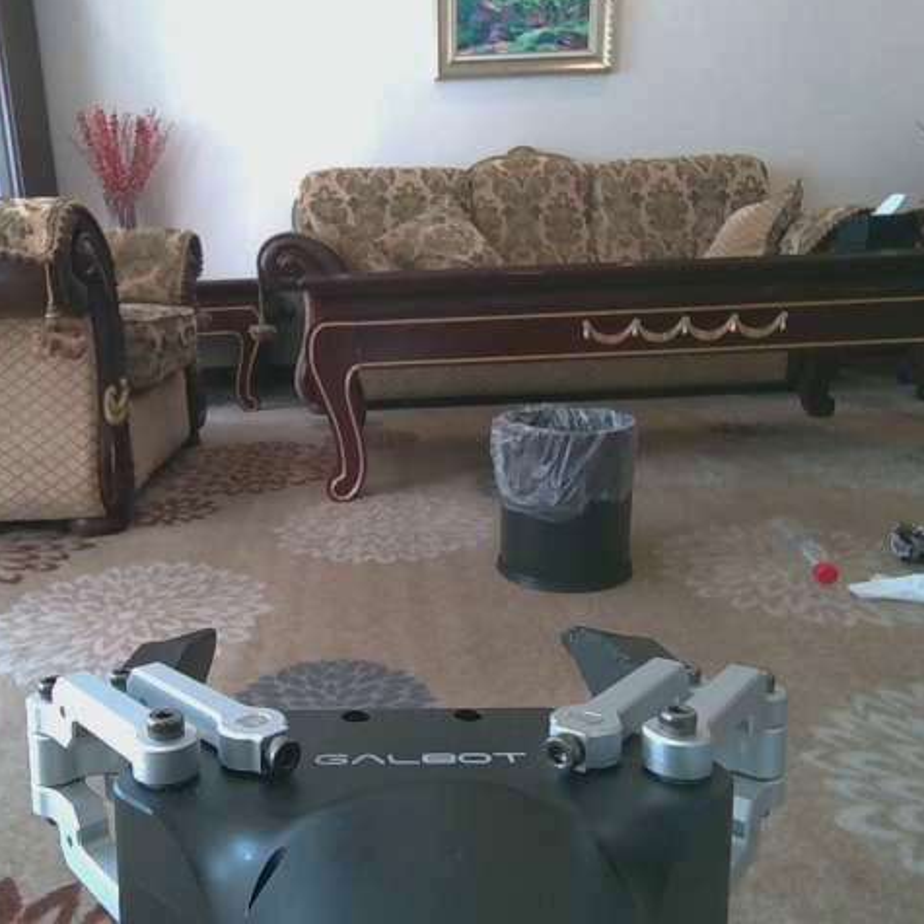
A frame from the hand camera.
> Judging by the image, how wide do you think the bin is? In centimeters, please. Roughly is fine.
21 centimeters
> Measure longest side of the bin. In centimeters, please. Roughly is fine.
32 centimeters
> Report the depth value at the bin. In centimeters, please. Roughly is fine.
117 centimeters
